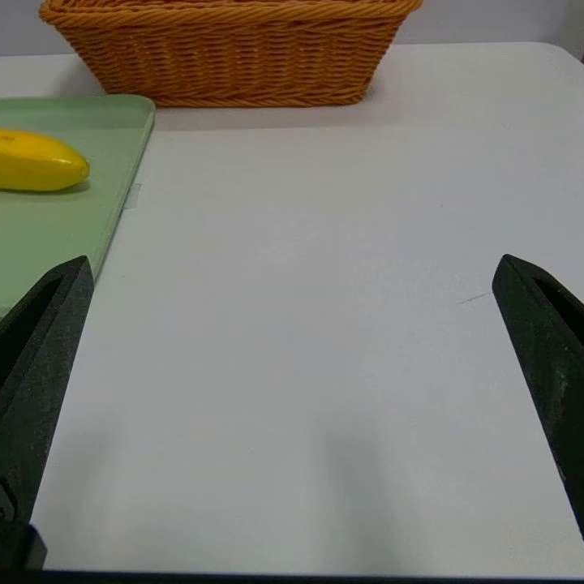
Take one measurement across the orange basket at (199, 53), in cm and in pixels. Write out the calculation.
Physical span ≈ 23.9 cm
Opposite edges: (78, 53), (383, 53)
Apparent span = 383 − 78 = 305 px
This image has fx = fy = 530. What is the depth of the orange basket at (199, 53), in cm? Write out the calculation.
Distance from the camera = focal length × physical span ÷ apparent span = 530 × 23.9 ÷ 305 = 41.5 cm
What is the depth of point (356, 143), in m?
0.397
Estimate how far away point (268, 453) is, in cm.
20.6
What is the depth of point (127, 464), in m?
0.204
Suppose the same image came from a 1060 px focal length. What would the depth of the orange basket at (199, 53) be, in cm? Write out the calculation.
Distance from the camera = focal length × physical span ÷ apparent span = 1060 × 23.9 ÷ 305 = 83.1 cm
